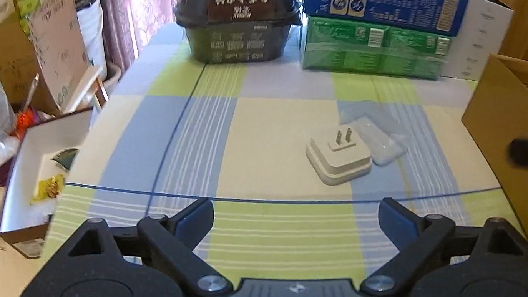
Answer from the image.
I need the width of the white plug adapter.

Somewhere near 0.063 metres.

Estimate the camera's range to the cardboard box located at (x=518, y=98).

Estimated at 0.274 metres.

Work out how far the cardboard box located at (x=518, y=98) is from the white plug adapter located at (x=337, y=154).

Around 0.242 metres.

